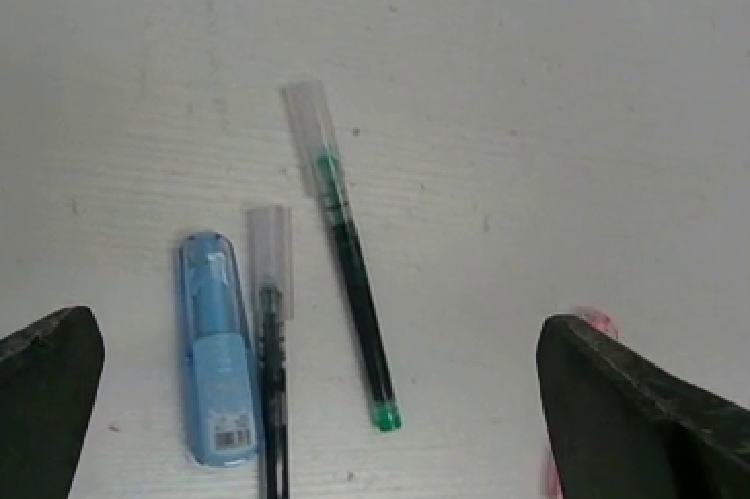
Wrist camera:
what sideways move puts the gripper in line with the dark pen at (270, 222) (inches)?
0.9 inches left
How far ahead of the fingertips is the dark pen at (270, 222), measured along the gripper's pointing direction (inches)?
4.7 inches
